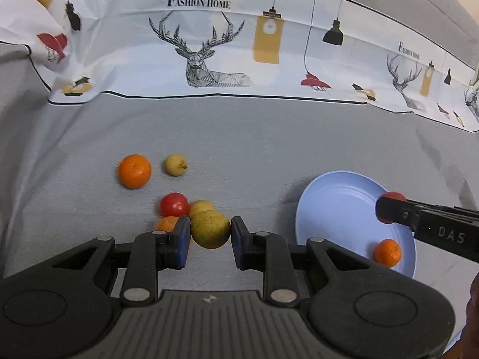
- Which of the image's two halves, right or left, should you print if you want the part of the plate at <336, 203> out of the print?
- Left.
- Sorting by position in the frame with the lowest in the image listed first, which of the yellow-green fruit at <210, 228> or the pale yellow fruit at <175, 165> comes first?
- The yellow-green fruit.
